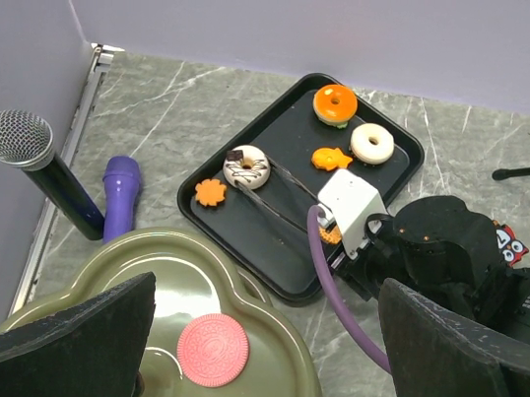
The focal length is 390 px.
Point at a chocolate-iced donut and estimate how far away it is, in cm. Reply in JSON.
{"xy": [248, 167], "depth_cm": 55.6}
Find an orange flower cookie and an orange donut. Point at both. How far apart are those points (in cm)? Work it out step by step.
Orange flower cookie: pixel (211, 192), depth ≈ 55.0 cm
Orange donut: pixel (334, 103), depth ≈ 61.9 cm
Difference in the image plane ≈ 23.9 cm
Depth difference = 61.9 - 55.0 = 6.9 cm
Distance = √(difference in the image plane² + depth difference²) = √(23.9² + 6.9²) = 24.9 cm
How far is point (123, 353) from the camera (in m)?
0.121
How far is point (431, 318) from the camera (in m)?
0.100
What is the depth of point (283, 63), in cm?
65.1
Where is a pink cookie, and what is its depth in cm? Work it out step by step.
Location: (212, 349)
Opposite edges: (212, 313), (212, 387)
Span in the image = 387 - 313 = 74 px
Actual span ≈ 4.5 cm
Distance from the camera = focal length · actual span / span in the image = 390 · 4.5 / 74 = 23.7 cm
